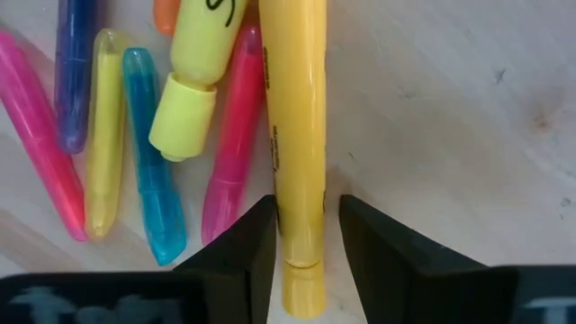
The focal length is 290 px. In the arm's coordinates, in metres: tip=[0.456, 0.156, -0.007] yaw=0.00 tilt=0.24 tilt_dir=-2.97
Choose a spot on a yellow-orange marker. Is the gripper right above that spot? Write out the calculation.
Yellow-orange marker: pixel (109, 103)
Where the gripper would land: (314, 210)
Error right in the image ≈ -0.069 m
Error up in the image ≈ 0.039 m
Image right, in the arm's axes = (cos(yaw), sin(yaw)) = (cos(0.00), sin(0.00)) = (1.000, 0.000)
Image up, in the arm's axes = (-sin(yaw), cos(yaw)) = (0.000, 1.000)
Move = error right · image right + error up · image up = -0.069 · (1.000, 0.000) + 0.039 · (0.000, 1.000) = (-0.069, 0.039) m
Goal = tip + move = (0.456, 0.156) + (-0.069, 0.039) = (0.387, 0.195) m
Length of the move = √((-0.069)² + 0.039²) = 0.079 m
Lined up (within 0.02 m)? 0.079 ≥ 0.02, so no
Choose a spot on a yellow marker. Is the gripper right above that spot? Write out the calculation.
Yellow marker: pixel (292, 19)
Where the gripper would land: (314, 210)
Error right in the image ≈ -0.005 m
Error up in the image ≈ 0.063 m
Image right, in the arm's axes = (cos(yaw), sin(yaw)) = (cos(0.00), sin(0.00)) = (1.000, 0.000)
Image up, in the arm's axes = (-sin(yaw), cos(yaw)) = (0.000, 1.000)
Move = error right · image right + error up · image up = -0.005 · (1.000, 0.000) + 0.063 · (0.000, 1.000) = (-0.005, 0.063) m
Goal = tip + move = (0.456, 0.156) + (-0.005, 0.063) = (0.451, 0.219) m
Length of the move = √((-0.005)² + 0.063²) = 0.063 m
Lined up (within 0.02 m)? 0.063 ≥ 0.02, so no
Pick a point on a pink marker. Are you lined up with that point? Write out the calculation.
Pink marker: pixel (22, 95)
Where the gripper would land: (314, 210)
Error right in the image ≈ -0.106 m
Error up in the image ≈ 0.039 m
Image right, in the arm's axes = (cos(yaw), sin(yaw)) = (cos(0.00), sin(0.00)) = (1.000, 0.000)
Image up, in the arm's axes = (-sin(yaw), cos(yaw)) = (0.000, 1.000)
Move = error right · image right + error up · image up = -0.106 · (1.000, 0.000) + 0.039 · (0.000, 1.000) = (-0.106, 0.039) m
Goal = tip + move = (0.456, 0.156) + (-0.106, 0.039) = (0.350, 0.195) m
Length of the move = √((-0.106)² + 0.039²) = 0.113 m
Lined up (within 0.02 m)? 0.113 ≥ 0.02, so no
